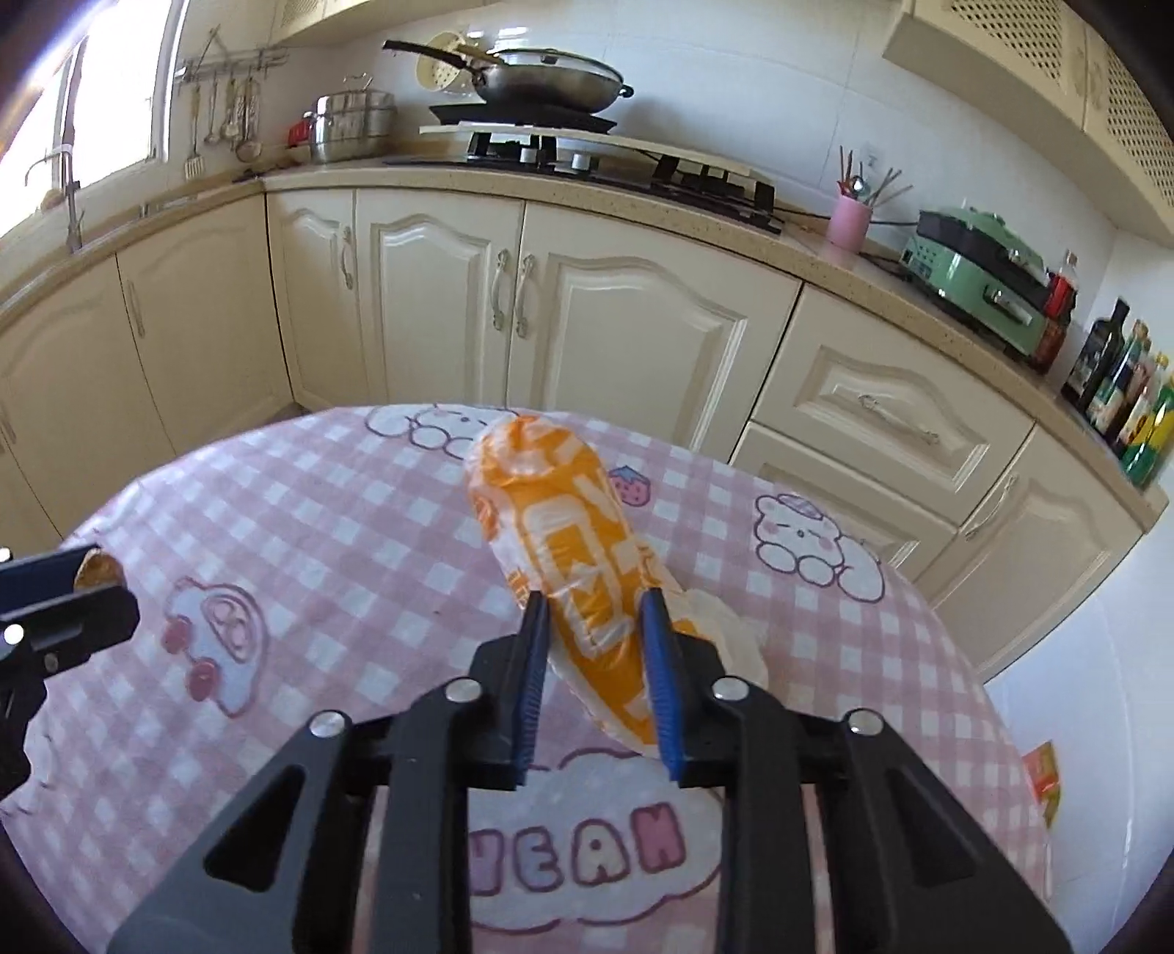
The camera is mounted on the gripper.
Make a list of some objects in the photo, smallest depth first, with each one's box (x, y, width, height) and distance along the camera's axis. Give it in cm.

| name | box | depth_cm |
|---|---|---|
| white kitchen cabinet | [754, 287, 278, 239] | 53.1 |
| white kitchen cabinet | [731, 422, 224, 158] | 60.9 |
| white kitchen cabinet | [508, 204, 292, 257] | 61.7 |
| pink cup | [826, 195, 46, 59] | 68.5 |
| black gas stove | [384, 103, 397, 131] | 69.1 |
| white kitchen cabinet | [356, 189, 166, 216] | 70.4 |
| white kitchen cabinet | [266, 189, 107, 222] | 79.3 |

